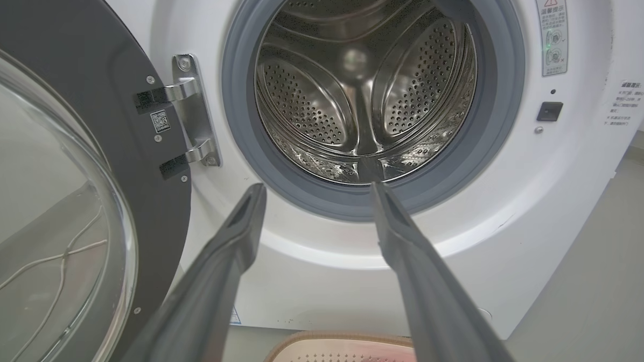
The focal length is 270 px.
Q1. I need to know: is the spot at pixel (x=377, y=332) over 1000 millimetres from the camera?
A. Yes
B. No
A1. B

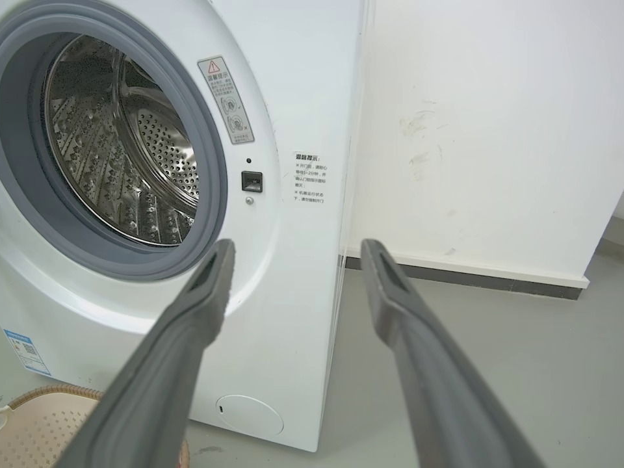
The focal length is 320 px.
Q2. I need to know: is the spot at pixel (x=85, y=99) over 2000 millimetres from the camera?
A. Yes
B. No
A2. B

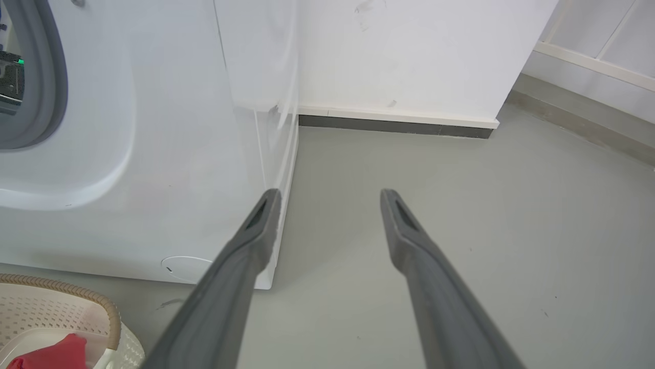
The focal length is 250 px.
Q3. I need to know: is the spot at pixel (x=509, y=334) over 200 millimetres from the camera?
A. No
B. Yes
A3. B

